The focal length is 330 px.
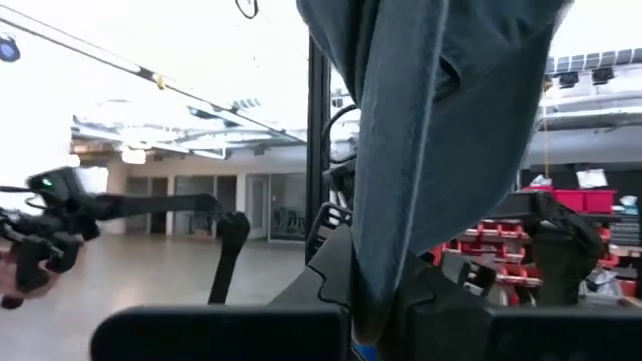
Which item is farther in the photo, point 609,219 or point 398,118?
point 609,219

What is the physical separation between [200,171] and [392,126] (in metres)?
5.646

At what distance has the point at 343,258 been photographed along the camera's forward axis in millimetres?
78

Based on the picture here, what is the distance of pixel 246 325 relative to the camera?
0.035 metres

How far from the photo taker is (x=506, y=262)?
6.635 ft

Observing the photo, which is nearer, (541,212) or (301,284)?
(301,284)

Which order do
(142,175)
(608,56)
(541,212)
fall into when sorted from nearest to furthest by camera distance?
(541,212) < (608,56) < (142,175)

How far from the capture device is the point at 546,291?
49.3cm

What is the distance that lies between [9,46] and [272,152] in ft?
10.860

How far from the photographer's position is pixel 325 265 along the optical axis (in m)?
0.074

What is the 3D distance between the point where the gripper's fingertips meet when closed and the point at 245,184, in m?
5.412

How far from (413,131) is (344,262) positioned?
34mm

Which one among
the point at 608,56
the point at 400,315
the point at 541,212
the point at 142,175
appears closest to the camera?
the point at 400,315

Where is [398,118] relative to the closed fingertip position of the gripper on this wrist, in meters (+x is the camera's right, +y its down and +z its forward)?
(0.006, -0.032, -0.039)

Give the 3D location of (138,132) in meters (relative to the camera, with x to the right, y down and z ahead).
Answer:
(-2.818, -0.774, 4.947)

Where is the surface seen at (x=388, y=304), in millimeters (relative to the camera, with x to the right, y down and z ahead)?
(14, 26, 69)

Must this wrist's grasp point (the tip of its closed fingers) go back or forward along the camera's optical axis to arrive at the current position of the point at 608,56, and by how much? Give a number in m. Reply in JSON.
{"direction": "forward", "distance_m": 3.264}

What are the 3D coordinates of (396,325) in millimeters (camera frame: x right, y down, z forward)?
(15, 29, 66)

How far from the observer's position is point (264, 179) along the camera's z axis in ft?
17.668

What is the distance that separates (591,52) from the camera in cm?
340.8

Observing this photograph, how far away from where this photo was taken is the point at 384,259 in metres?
0.074

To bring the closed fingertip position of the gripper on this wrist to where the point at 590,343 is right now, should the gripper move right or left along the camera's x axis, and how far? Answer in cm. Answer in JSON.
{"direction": "right", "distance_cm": 1.9}

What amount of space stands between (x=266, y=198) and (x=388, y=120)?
5.395 m

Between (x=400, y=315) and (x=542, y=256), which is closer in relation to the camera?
(x=400, y=315)

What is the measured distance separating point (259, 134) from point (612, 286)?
15.168 feet

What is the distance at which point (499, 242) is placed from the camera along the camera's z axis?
205.1 centimetres

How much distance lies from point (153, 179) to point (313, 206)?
5.360m
